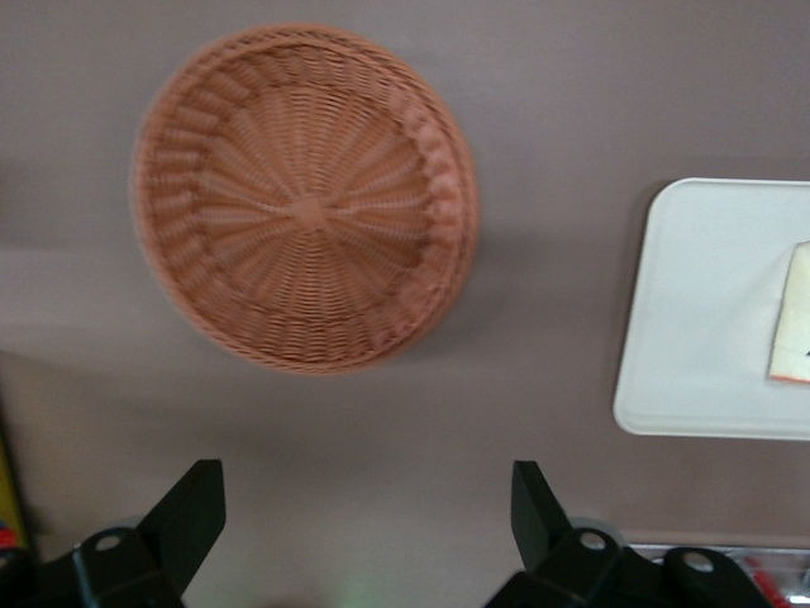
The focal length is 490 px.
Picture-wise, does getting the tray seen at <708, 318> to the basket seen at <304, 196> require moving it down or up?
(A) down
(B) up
B
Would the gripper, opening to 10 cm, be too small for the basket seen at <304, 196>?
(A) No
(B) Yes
B
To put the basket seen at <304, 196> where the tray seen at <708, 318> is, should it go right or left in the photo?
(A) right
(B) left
A
